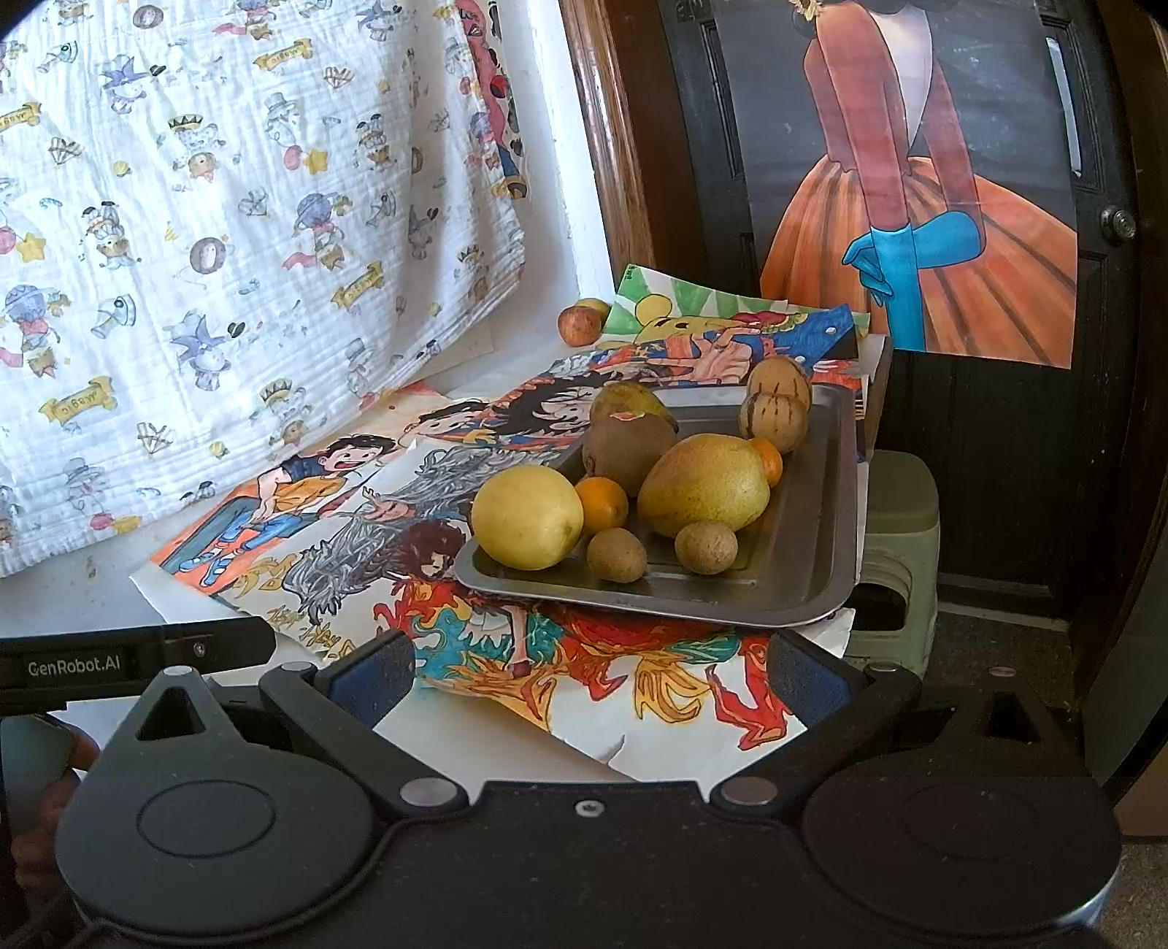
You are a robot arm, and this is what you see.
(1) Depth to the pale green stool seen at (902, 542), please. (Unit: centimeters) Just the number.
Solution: 71.7
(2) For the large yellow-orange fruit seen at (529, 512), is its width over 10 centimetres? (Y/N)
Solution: N
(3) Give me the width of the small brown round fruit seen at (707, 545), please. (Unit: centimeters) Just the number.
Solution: 3.0
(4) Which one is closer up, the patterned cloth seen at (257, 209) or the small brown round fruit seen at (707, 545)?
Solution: small brown round fruit
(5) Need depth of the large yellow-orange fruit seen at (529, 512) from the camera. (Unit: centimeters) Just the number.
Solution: 26.9
